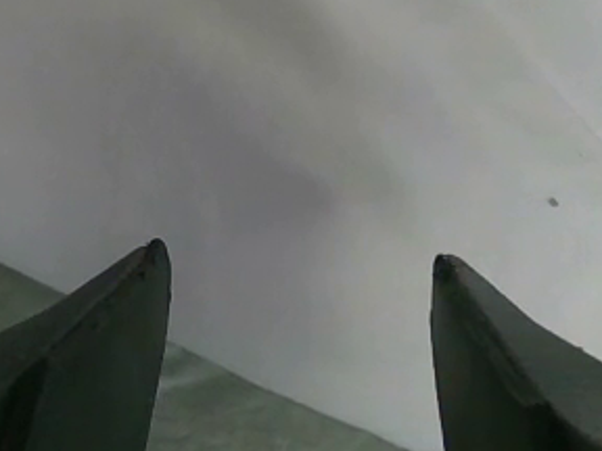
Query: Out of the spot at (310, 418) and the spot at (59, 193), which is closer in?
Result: spot at (59, 193)
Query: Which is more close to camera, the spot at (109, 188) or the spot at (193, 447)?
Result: spot at (109, 188)
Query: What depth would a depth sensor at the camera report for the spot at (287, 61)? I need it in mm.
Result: 197
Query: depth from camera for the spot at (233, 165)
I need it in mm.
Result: 203
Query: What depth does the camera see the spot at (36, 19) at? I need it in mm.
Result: 169
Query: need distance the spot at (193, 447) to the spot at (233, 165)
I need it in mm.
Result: 85
